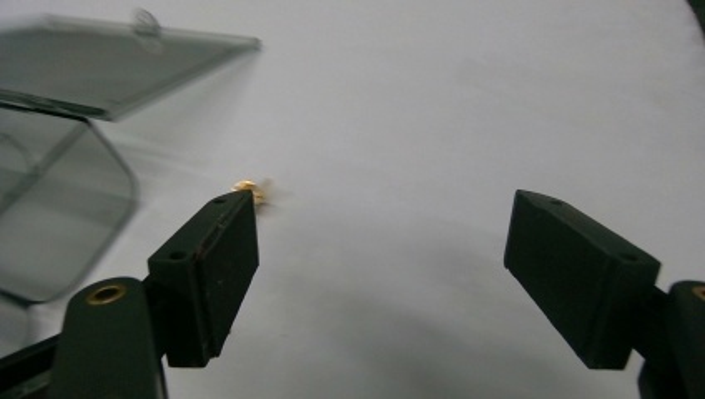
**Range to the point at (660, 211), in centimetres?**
~14.4 cm

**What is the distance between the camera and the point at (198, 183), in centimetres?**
~16.7 cm

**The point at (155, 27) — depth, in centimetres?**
~25.0 cm

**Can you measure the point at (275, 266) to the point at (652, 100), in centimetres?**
~20.0 cm

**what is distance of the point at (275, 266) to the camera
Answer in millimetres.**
~140 mm

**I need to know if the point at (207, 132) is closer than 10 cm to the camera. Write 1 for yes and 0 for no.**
0

